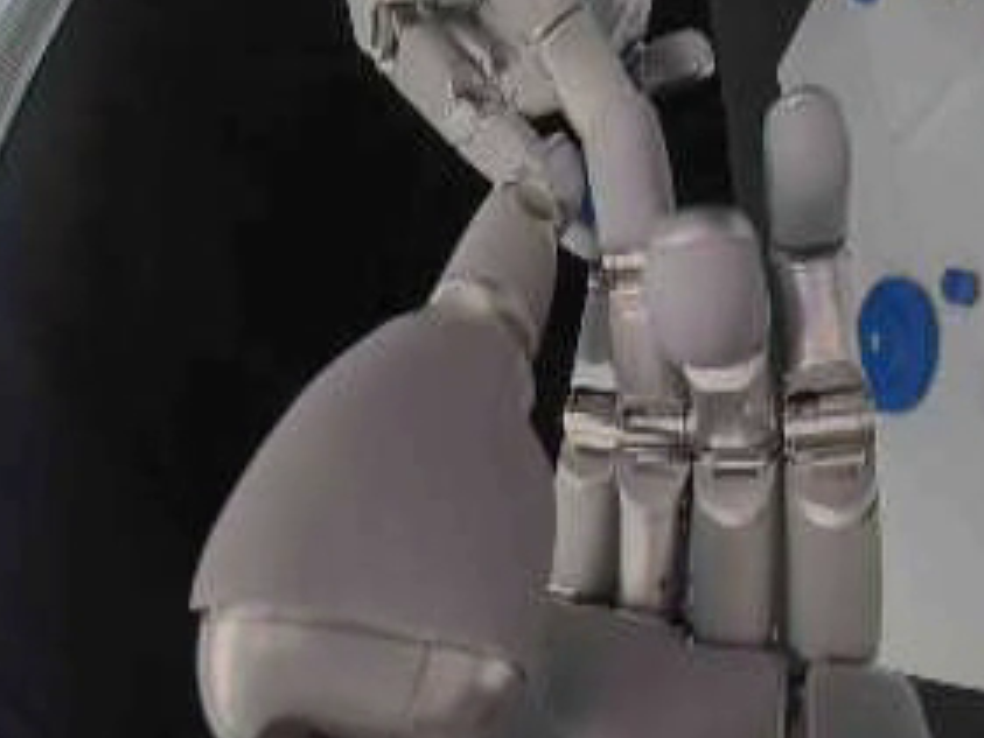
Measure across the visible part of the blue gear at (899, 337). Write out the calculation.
True size ~ 5.6 cm
Opposite edges: (899, 278), (899, 414)
Size in pixels = 414 - 278 = 136 px
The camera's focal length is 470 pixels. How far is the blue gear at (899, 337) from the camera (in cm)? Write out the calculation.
Depth = focal length * true size / size in pixels = 470 * 5.6 / 136 = 19.4 cm
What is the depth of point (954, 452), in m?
0.166
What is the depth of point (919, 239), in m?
0.198
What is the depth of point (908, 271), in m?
0.206
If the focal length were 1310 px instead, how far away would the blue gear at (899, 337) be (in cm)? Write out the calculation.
Depth = focal length * true size / size in pixels = 1310 * 5.6 / 136 = 53.9 cm
